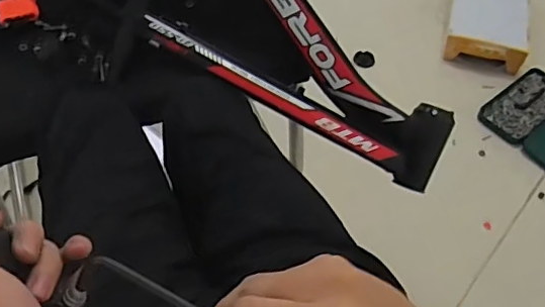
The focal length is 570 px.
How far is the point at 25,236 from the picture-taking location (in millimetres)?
316

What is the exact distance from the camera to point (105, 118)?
0.615 m

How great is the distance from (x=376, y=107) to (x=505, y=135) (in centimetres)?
66.6

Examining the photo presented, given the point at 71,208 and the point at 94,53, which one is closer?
the point at 71,208

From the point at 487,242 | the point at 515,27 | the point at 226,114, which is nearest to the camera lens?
the point at 226,114

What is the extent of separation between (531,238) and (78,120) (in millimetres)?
953

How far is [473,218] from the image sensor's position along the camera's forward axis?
4.001 ft

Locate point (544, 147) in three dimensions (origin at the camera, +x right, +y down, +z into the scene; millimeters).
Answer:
(611, -13, 1290)

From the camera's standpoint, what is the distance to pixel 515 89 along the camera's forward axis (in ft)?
4.569

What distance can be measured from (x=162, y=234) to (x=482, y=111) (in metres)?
1.014

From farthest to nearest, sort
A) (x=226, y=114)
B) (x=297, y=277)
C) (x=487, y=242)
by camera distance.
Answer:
(x=487, y=242) > (x=226, y=114) > (x=297, y=277)

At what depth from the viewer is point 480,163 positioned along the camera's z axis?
127.7 centimetres

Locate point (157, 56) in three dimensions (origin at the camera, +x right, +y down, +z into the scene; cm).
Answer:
(-15.5, -13.1, 76.4)

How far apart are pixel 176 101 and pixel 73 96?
12.1cm

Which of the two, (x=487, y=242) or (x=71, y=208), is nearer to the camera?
(x=71, y=208)

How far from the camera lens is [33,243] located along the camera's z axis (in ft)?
1.036

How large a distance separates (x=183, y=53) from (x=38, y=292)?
507 mm

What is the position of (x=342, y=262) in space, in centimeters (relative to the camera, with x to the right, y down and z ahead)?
(3.6, 5.7, 30.3)

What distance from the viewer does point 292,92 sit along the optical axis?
31.01 inches

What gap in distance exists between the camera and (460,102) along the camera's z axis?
4.533 ft

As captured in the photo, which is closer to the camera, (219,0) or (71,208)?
(71,208)

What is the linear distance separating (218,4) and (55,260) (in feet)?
3.257

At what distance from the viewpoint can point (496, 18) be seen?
1.398 meters
